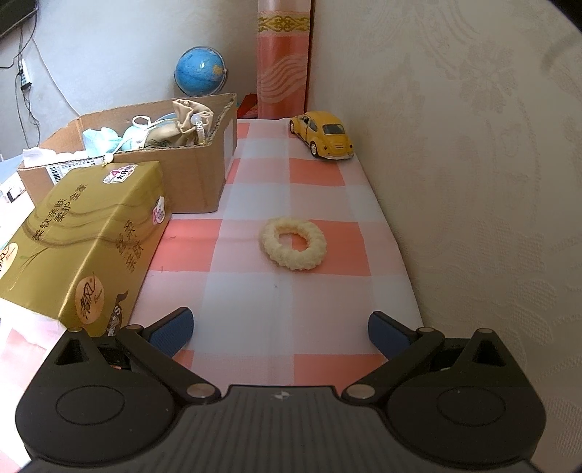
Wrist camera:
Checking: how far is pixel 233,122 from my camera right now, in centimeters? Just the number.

26.2

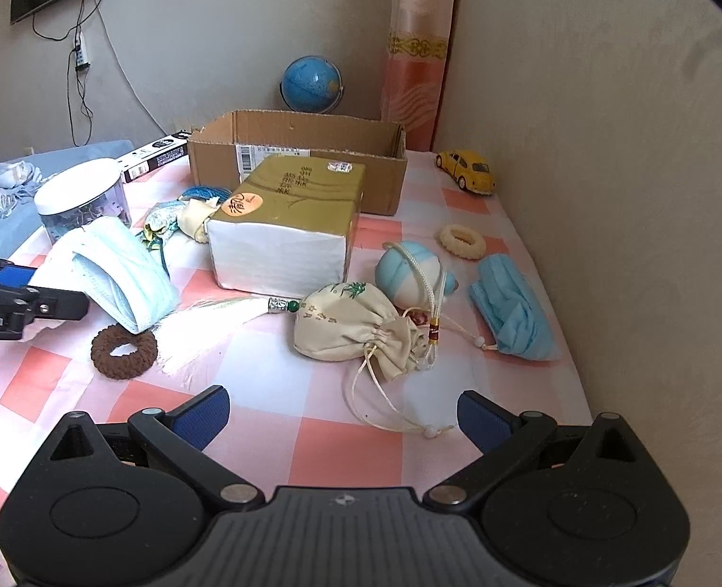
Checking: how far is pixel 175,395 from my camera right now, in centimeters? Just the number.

18.0

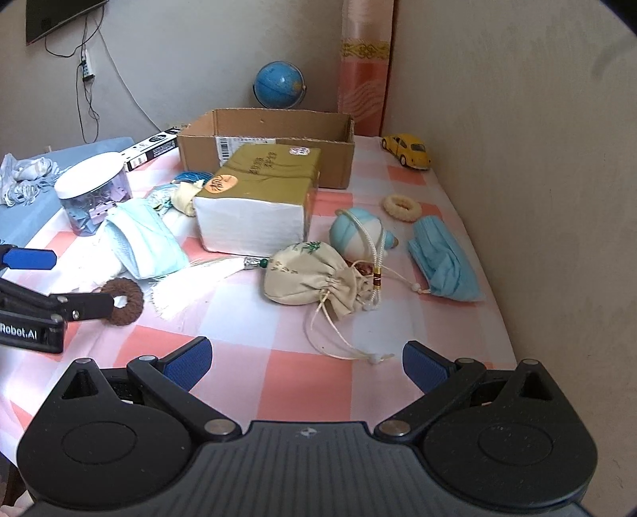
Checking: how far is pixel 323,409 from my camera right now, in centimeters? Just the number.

16.5

